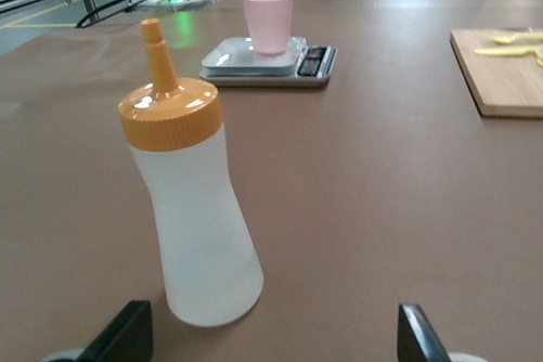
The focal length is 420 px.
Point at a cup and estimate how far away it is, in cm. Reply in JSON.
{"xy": [268, 8], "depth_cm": 59.9}
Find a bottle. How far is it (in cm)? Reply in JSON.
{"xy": [171, 121], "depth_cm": 19.0}
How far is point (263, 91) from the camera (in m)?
0.624
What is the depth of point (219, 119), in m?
0.214
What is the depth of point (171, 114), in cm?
19.1
